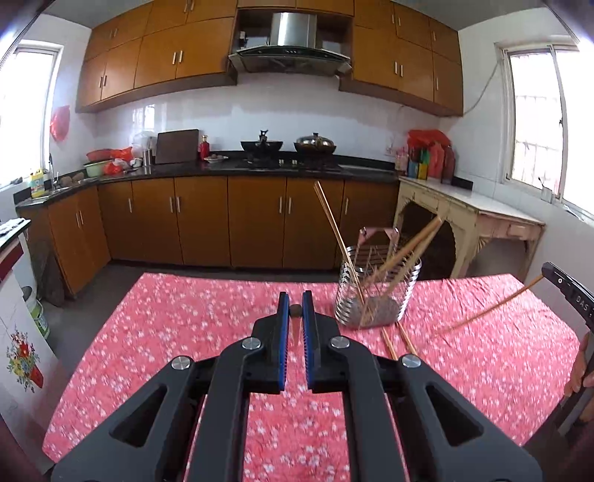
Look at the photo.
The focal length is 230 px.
the spot at <382, 239> further from lens than the spot at <314, 113>
Answer:
no
What's the distance from my viewpoint to the spot at <137, 85>?
Answer:
Around 1.12 m.
Verify: the spot at <273, 157> has smaller depth from the camera than the spot at <188, 191>.
Answer:
no
Estimate how far the spot at <314, 113> lies from the spot at <321, 115> in the physical scene.
Answer:
They're about 0.06 m apart.
Depth of the spot at <321, 115> from the viewer?
Answer:
Somewhere near 1.70 m.
Estimate how far from the lens the spot at <134, 141> is.
Answer:
The depth is 1.53 m.
Checking: how far is the spot at <188, 191> from the spot at <382, 239>?
Answer:
The distance is about 1.30 m.
